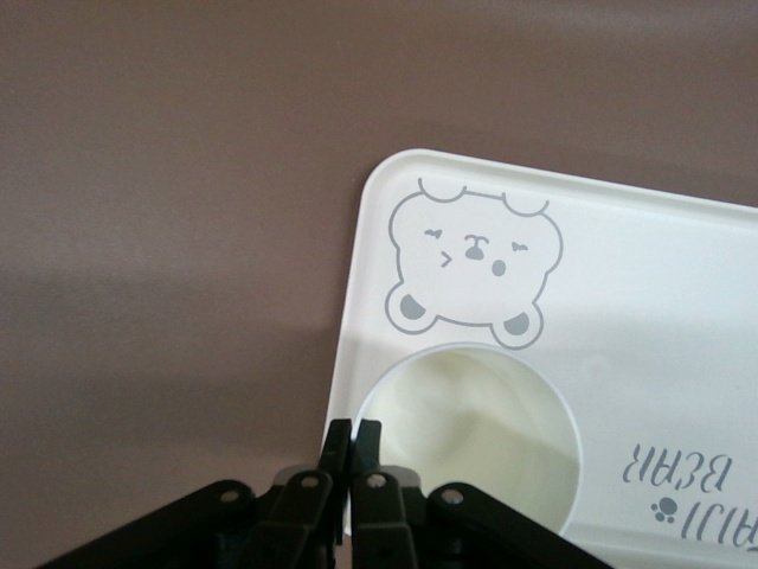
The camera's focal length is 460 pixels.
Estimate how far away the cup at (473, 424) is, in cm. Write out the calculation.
True size ≈ 9.5 cm
Edges: (375, 394), (578, 457)
Apparent size = √((578 - 375)² + (457 - 394)²) = 213 px
Depth = focal length · true size / apparent size = 460 · 9.5 / 213 = 20.5 cm
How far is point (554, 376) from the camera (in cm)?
27.0
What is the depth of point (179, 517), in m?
0.102
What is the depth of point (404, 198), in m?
0.266
